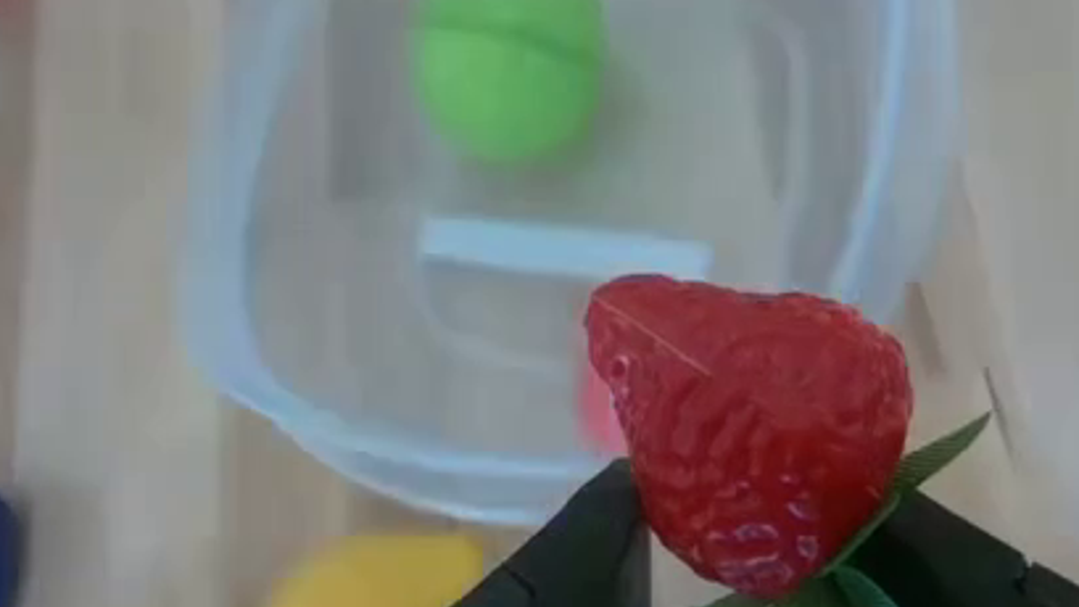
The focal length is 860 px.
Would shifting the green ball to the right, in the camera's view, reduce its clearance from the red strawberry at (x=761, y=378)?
Yes.
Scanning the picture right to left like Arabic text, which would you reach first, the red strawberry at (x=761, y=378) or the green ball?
The red strawberry.
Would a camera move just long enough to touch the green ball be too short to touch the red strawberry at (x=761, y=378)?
No.
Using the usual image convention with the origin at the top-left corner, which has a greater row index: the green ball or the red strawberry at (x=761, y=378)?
The red strawberry.
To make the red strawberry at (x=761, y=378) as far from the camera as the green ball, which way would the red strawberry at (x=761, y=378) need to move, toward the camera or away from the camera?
Away from the camera.
